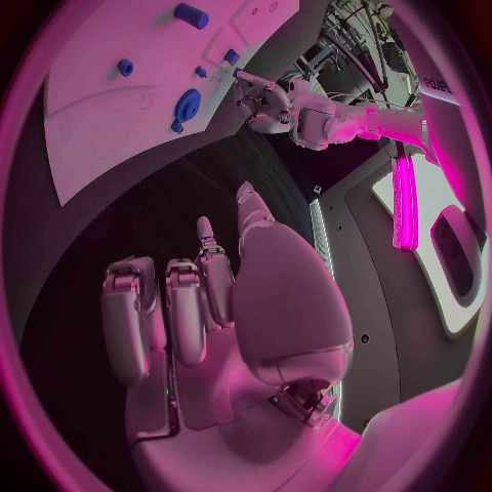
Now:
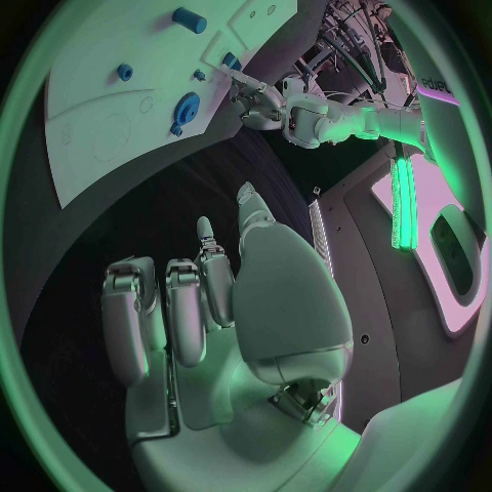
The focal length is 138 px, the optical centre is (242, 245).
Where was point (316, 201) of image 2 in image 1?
[317, 200]
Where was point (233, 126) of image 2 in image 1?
[234, 124]
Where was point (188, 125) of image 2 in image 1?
[189, 122]
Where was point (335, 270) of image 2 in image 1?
[336, 270]
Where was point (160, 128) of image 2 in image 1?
[160, 125]
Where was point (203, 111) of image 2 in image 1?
[204, 108]
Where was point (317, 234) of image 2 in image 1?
[318, 234]
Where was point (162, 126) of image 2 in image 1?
[163, 123]
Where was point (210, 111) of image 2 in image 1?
[211, 108]
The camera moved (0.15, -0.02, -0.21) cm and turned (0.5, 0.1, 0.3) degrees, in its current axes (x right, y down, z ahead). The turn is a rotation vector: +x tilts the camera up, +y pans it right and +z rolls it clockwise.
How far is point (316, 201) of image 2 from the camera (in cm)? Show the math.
Same point in image 1: (317, 200)
Lens distortion: too large to triangulate
Estimated depth ≈ 271.0 cm
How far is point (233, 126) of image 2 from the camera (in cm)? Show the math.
Same point in image 1: (234, 124)
Lens distortion: too large to triangulate
Estimated depth ≈ 58.4 cm
